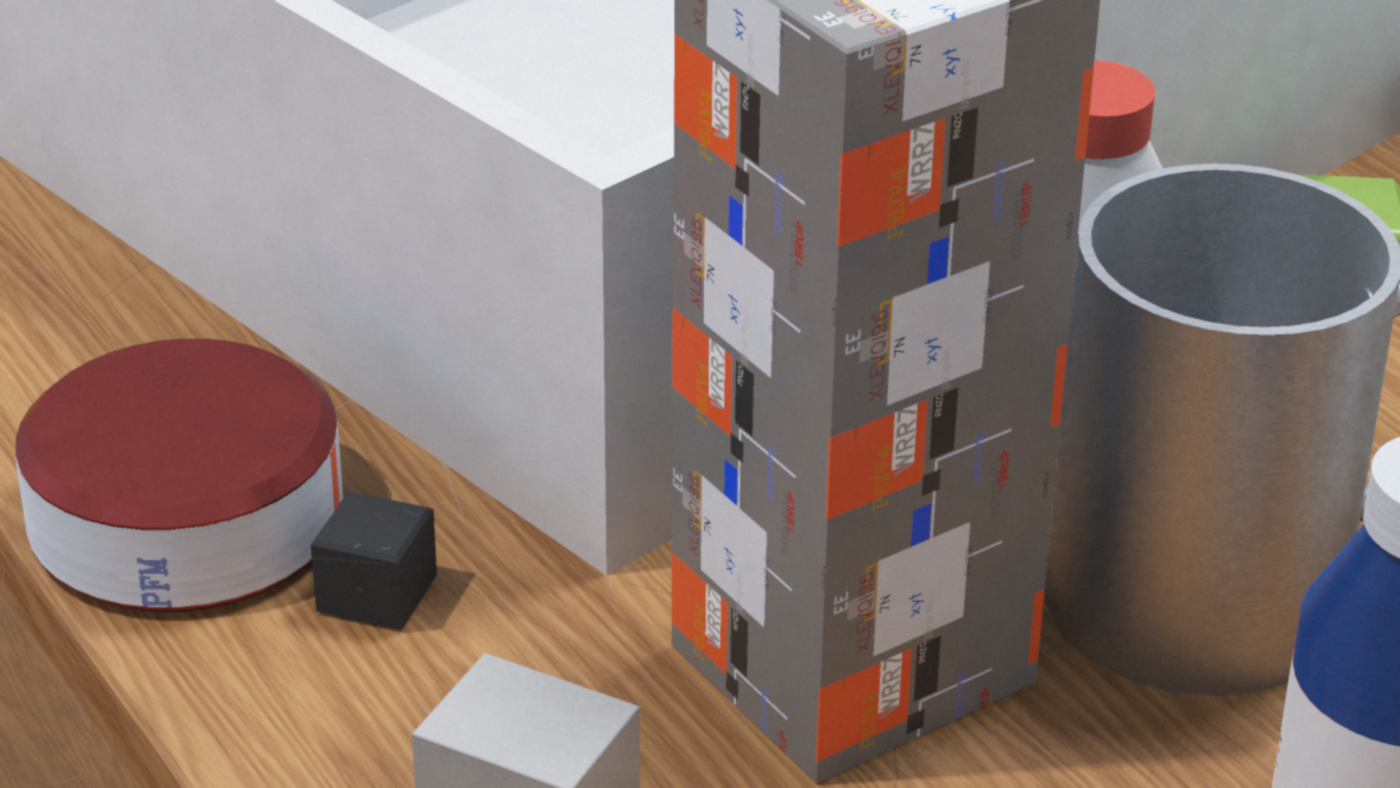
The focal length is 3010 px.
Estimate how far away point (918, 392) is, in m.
0.69
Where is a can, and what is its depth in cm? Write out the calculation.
Location: (178, 474)
Opposite edges: (21, 491), (339, 459)
Size in the image = sqrt((339 - 21)^2 + (491 - 459)^2) = 320 px
Real size ≈ 8.3 cm
Distance from the camera = focal length * real size / size in the image = 3010 * 8.3 / 320 = 78.1 cm
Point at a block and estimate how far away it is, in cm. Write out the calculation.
Location: (374, 560)
Opposite edges: (361, 620), (386, 499)
Size in the image = sqrt((386 - 361)^2 + (620 - 499)^2) = 124 px
Real size ≈ 3.2 cm
Distance from the camera = focal length * real size / size in the image = 3010 * 3.2 / 124 = 77.7 cm
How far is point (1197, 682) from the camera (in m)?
0.76
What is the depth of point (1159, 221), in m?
0.77
